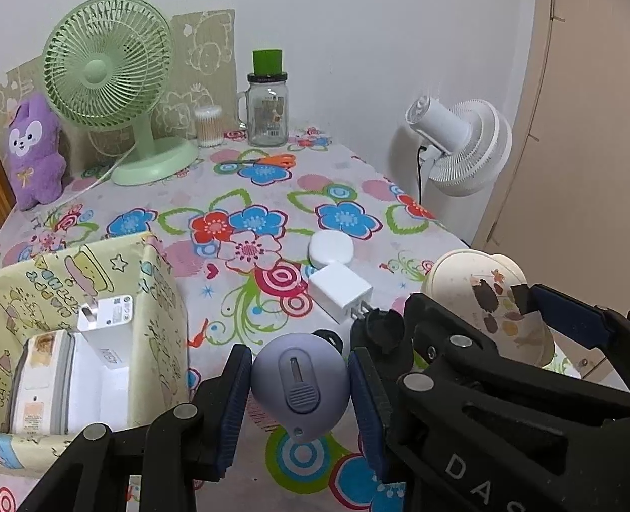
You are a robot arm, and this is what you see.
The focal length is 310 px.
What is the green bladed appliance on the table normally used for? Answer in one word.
cooling

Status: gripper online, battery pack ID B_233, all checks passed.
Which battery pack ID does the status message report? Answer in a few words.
B_233

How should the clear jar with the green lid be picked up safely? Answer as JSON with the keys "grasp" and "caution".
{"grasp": "hold it firmly around the body or by its handle", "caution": "keep it upright and avoid knocking it, as it may be breakable"}

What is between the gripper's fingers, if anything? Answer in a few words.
a rounded pale grey object with a slider

please estimate depth for the spot at pixel x=367, y=99
[millimetres] Digits only.
727

